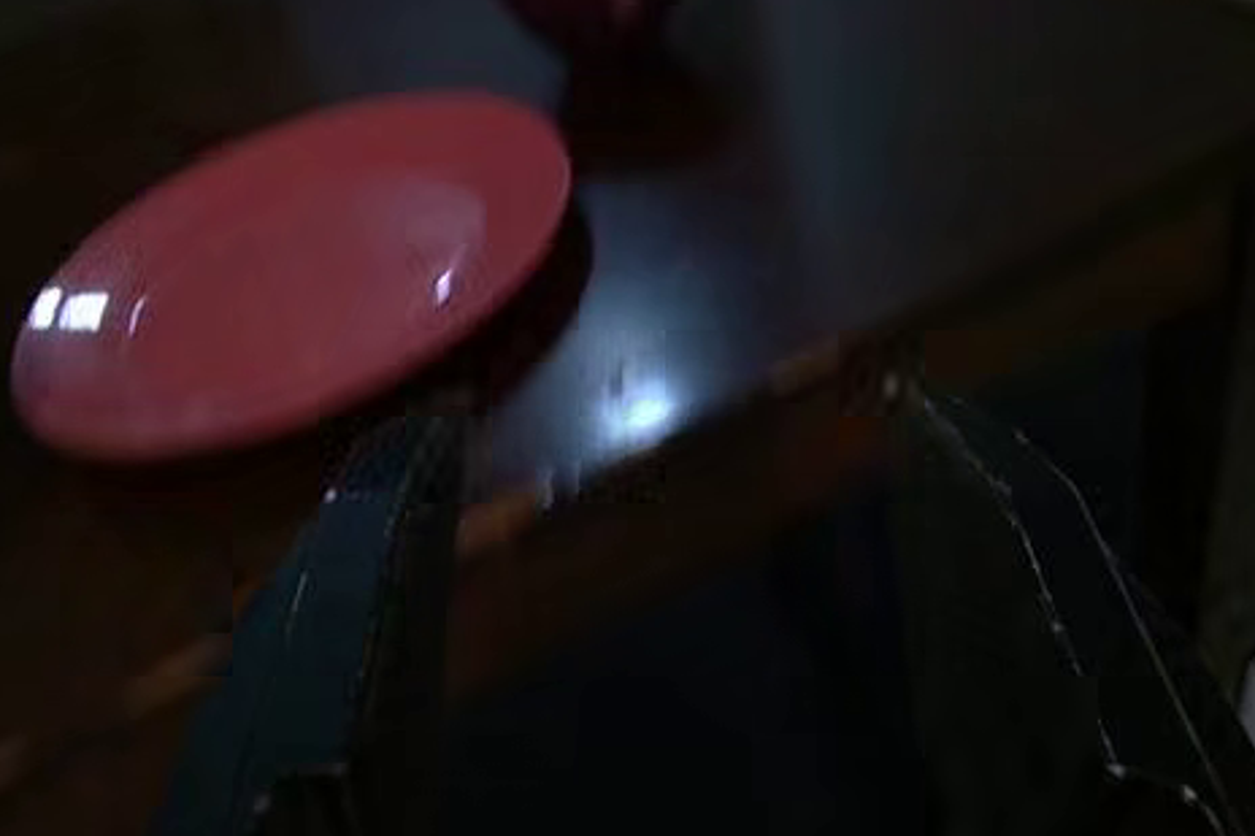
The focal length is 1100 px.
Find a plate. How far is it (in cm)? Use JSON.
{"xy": [342, 244], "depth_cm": 40.1}
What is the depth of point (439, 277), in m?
0.356
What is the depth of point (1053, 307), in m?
0.323
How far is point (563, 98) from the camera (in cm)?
45.3
